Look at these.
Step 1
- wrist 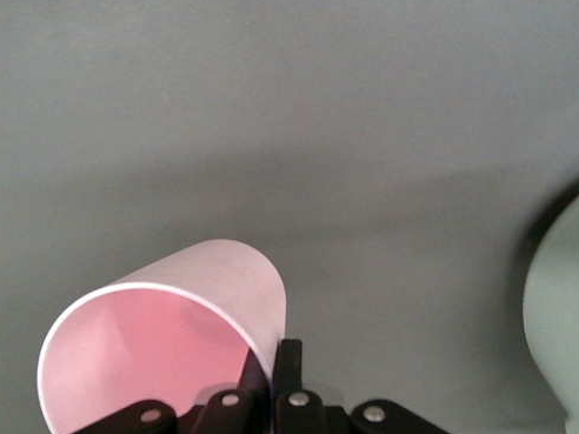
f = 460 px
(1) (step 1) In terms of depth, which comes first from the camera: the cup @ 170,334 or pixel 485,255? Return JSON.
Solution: {"value": "cup @ 170,334"}
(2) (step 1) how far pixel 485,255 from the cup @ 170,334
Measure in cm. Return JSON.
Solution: {"value_cm": 27.3}
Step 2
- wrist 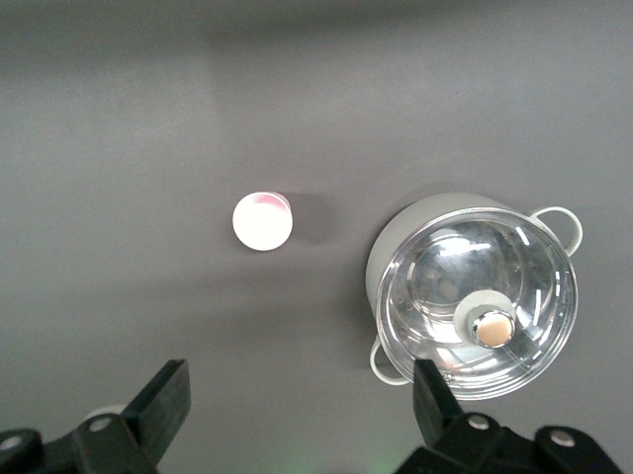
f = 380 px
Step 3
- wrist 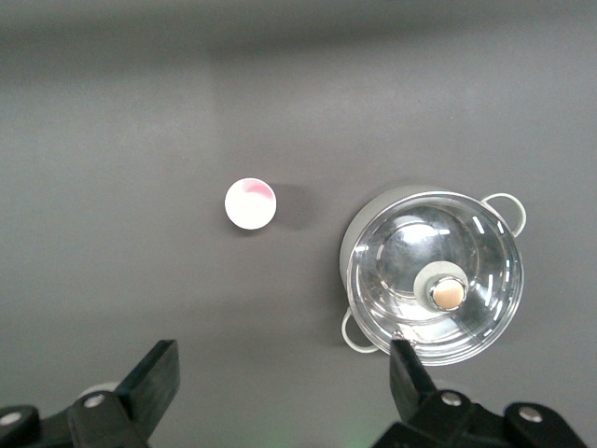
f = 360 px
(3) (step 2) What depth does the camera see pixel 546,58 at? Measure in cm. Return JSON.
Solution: {"value_cm": 51.6}
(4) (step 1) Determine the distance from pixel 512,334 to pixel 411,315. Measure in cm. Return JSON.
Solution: {"value_cm": 9.2}
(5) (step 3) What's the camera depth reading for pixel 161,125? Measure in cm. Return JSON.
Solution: {"value_cm": 60.9}
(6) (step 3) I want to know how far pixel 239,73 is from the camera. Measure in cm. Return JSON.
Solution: {"value_cm": 59.3}
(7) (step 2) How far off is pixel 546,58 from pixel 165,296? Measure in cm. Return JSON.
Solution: {"value_cm": 65.8}
